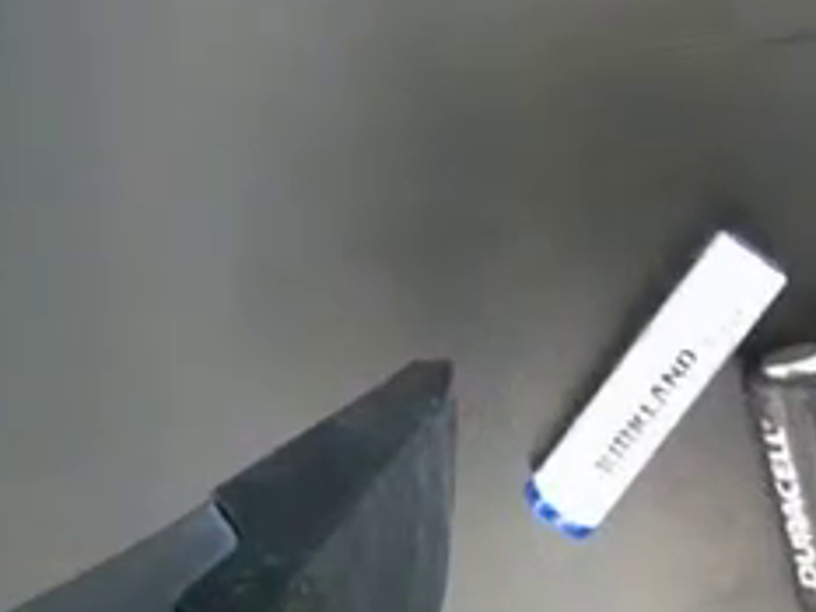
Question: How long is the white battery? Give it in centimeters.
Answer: 4.6 cm

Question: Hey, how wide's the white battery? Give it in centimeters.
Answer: 1.1 cm

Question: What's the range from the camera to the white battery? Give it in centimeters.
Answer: 14.6 cm

